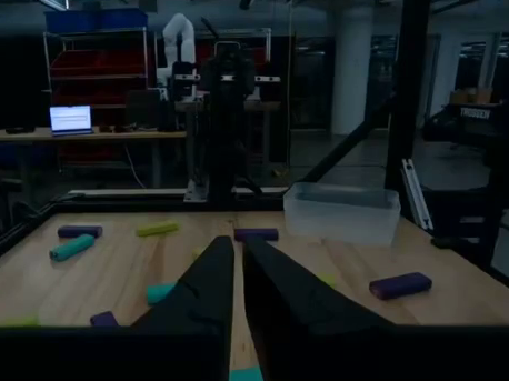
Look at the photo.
Operator: If you measured the laptop with a tape, what would you get along its longest side? I need it in m. Just the number.
Robot: 0.30
Operator: The laptop — how wide is it in reality? I need it in m. Just the number.
Robot: 0.21
Operator: Identify the one closer to the camera: the small purple block @ (106, 316) or the laptop.
Robot: small purple block
Operator: From the small purple block @ (106, 316), how far is the laptop @ (71, 119)? I need it in m. Just the number.
Robot: 2.70
